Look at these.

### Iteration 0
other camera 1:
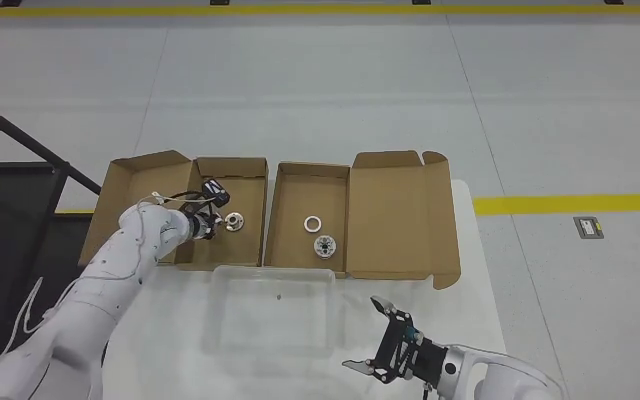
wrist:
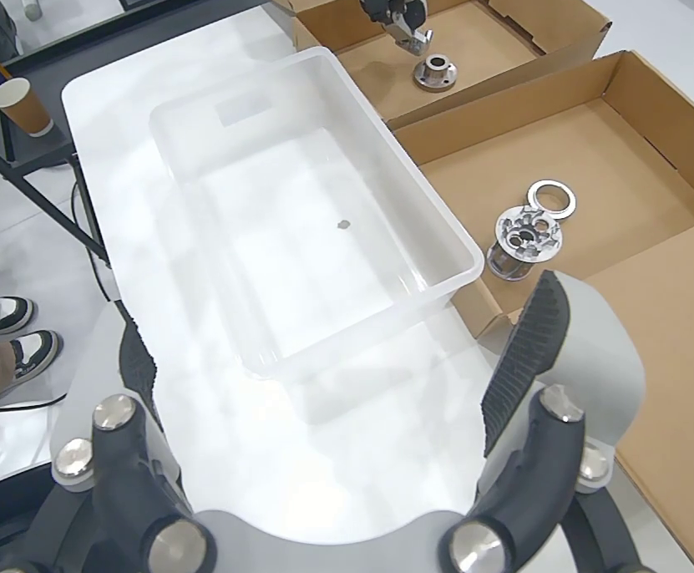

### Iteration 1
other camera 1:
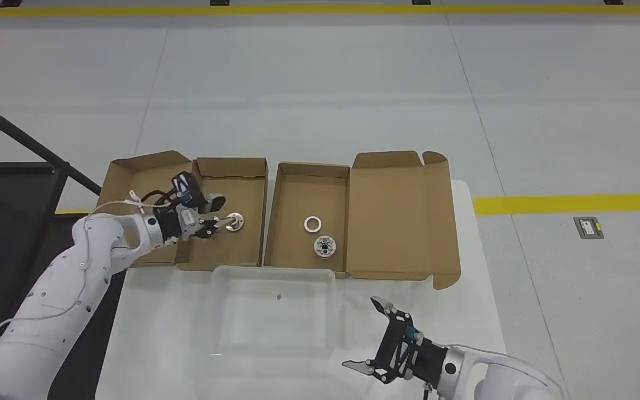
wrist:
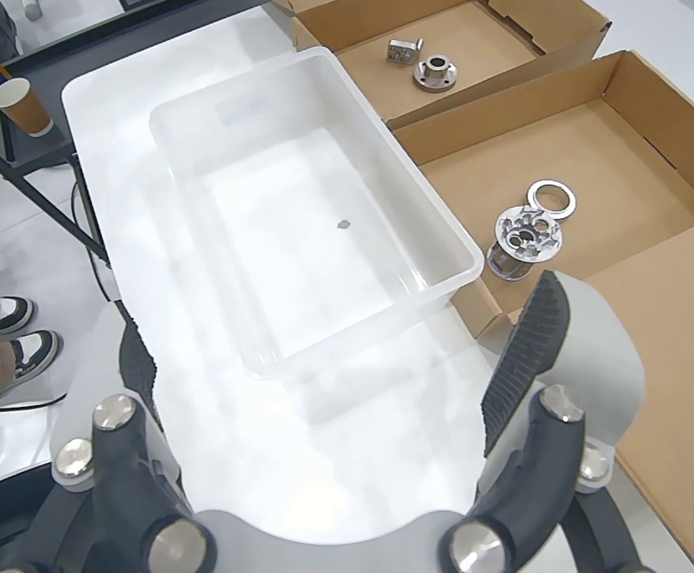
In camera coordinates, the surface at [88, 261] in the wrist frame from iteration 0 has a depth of 117.2 centimetres.
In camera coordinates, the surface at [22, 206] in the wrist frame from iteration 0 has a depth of 128.4 centimetres.
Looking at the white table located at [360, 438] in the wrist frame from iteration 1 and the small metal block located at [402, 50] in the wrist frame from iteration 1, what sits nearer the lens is the white table.
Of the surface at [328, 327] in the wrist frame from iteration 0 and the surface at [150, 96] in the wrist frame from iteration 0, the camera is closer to the surface at [328, 327] in the wrist frame from iteration 0.
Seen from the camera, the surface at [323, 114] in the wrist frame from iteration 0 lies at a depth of 47.2 centimetres.
